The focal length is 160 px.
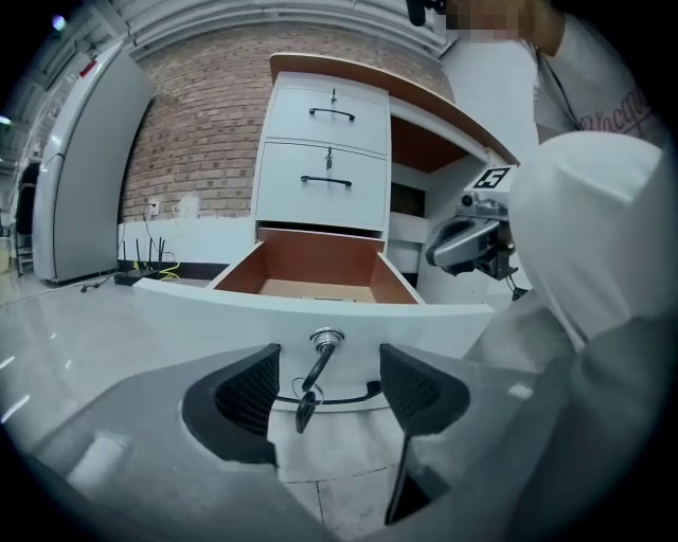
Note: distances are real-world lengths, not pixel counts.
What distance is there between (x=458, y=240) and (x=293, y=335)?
8.06 inches

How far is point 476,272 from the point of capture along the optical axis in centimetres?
57.1

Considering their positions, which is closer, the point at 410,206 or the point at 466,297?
the point at 466,297

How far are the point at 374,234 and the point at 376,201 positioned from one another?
0.277ft

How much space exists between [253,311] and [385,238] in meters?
0.365

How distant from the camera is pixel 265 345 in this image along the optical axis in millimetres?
88

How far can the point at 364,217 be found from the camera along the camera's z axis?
37.3 centimetres

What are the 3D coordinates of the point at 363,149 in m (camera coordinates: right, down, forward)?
(0.076, -0.295, 0.347)

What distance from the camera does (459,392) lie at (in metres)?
0.039

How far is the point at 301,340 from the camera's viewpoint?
93 millimetres

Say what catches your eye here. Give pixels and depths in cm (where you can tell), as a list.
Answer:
- lock (325,340): 9.0 cm
- key (307,397)

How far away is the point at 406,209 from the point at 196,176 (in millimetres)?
1285

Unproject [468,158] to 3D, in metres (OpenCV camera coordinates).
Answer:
(0.648, -0.524, 0.546)

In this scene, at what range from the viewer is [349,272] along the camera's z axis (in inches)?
15.98

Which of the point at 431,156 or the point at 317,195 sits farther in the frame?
the point at 431,156

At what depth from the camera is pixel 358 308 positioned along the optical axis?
0.312 ft

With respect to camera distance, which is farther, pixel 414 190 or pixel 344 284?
pixel 414 190

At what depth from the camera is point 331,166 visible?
31.8cm
